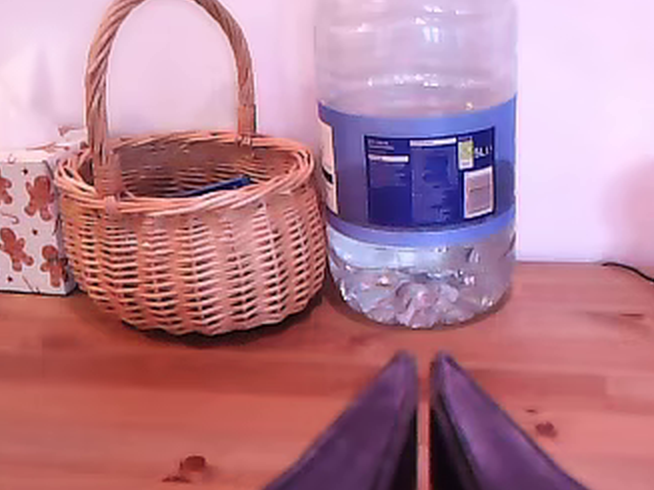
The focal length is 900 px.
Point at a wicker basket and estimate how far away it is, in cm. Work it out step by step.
Location: (227, 261)
Edge pixels: (57, 174), (291, 141)
Size in pixels = √((291 − 57)² + (174 − 141)²) = 236 px
True size ≈ 18.7 cm
Distance = focal length × true size / size in pixels = 900 × 18.7 / 236 = 71.3 cm
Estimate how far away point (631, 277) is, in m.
0.777
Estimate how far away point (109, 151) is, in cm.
66.1
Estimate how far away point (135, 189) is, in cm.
78.3
